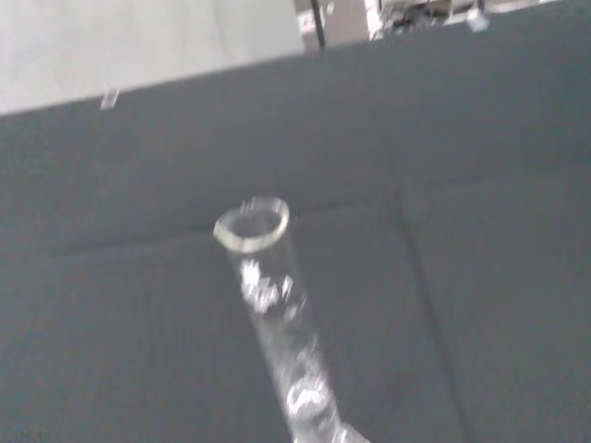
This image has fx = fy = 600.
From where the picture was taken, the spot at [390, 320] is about 44cm away.
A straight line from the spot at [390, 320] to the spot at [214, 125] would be 37cm long.
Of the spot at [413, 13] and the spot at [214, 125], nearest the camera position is the spot at [214, 125].
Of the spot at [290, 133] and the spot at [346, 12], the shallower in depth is the spot at [290, 133].
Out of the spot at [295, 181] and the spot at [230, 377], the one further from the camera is the spot at [295, 181].
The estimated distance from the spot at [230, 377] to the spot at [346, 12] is 182cm.
